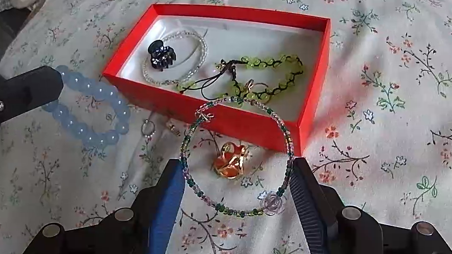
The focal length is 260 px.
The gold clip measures 2.0 centimetres across.
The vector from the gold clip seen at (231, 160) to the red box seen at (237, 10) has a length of 12.4 centimetres.
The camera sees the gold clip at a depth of 19.2 centimetres.
